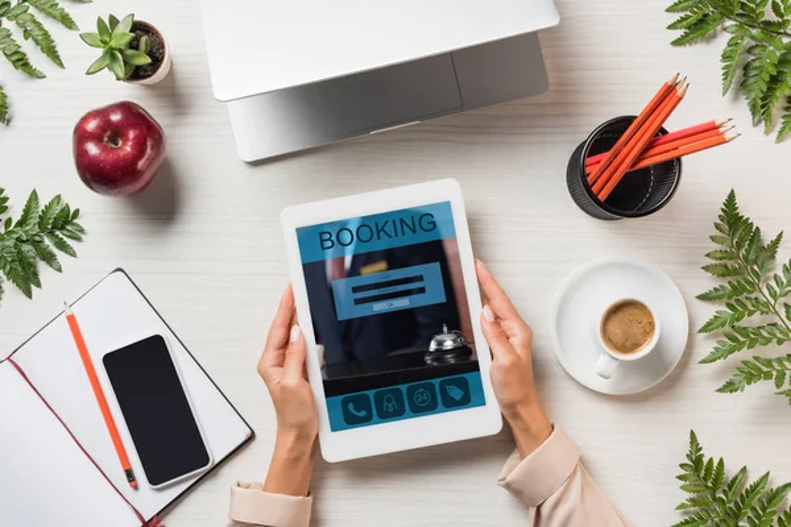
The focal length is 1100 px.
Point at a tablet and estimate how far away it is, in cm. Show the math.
Pixel: (390, 319)
Opposite edges: (372, 193), (411, 445)
Size in pixels = sqrt((411 - 372)^2 + (445 - 193)^2) = 255 px
Actual size ≈ 23.8 cm
Depth = focal length * actual size / size in pixels = 1100 * 23.8 / 255 = 102.7 cm
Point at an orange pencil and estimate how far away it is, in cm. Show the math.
Pixel: (99, 395)
Opposite edges: (63, 302), (135, 488)
Size in pixels = sqrt((135 - 63)^2 + (488 - 302)^2) = 199 px
Actual size ≈ 18.7 cm
Depth = focal length * actual size / size in pixels = 1100 * 18.7 / 199 = 103.4 cm
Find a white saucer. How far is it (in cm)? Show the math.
Pixel: (589, 311)
Opposite edges: (550, 315), (688, 331)
Size in pixels = sqrt((688 - 550)^2 + (331 - 315)^2) = 139 px
Actual size ≈ 13.1 cm
Depth = focal length * actual size / size in pixels = 1100 * 13.1 / 139 = 103.7 cm
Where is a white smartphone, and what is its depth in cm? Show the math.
Pixel: (157, 411)
Opposite edges: (131, 343), (183, 478)
Size in pixels = sqrt((183 - 131)^2 + (478 - 343)^2) = 145 px
Actual size ≈ 13.7 cm
Depth = focal length * actual size / size in pixels = 1100 * 13.7 / 145 = 103.9 cm
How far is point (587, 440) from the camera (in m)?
1.048
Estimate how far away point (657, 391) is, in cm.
105.1
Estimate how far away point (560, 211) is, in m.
1.053
